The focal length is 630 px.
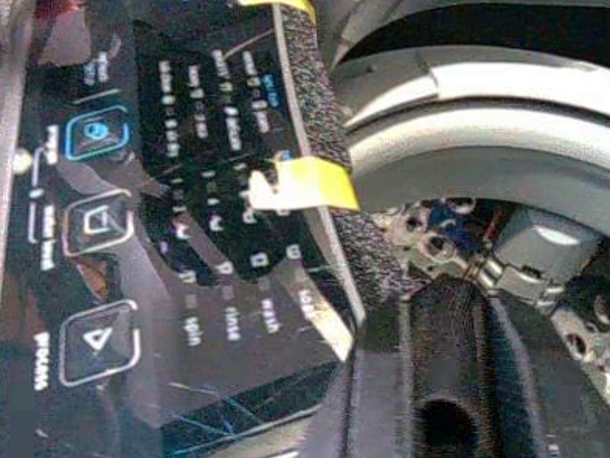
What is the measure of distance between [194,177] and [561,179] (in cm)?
30.9

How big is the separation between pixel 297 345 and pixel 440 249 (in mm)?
396

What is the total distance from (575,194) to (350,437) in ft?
1.260

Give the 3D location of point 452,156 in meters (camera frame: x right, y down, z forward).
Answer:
(0.095, -0.047, 0.396)

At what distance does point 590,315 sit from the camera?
19.59 inches

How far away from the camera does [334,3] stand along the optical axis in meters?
0.272

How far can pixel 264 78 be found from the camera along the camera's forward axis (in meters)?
0.183

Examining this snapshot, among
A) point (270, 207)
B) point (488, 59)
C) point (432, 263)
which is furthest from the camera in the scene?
point (432, 263)

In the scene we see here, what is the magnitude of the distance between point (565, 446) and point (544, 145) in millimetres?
353

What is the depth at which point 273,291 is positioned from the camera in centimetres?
14.1

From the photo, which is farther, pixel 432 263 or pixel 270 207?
pixel 432 263

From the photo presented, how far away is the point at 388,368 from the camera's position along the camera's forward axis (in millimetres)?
78

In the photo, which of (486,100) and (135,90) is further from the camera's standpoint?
(486,100)

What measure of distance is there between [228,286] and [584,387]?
87 millimetres

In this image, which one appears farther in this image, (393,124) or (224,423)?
(393,124)

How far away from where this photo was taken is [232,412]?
12.7cm

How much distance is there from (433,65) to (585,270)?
8.96 inches

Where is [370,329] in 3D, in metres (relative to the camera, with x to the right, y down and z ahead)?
(0.009, 0.014, 0.087)

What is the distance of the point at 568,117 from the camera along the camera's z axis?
37.8 centimetres

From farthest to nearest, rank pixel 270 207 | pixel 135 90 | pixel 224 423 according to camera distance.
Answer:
pixel 135 90 → pixel 270 207 → pixel 224 423

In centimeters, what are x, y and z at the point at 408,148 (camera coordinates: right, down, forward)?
(6.4, -5.0, 38.1)

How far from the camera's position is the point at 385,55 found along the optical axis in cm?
36.8

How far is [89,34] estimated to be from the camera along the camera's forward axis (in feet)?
0.690
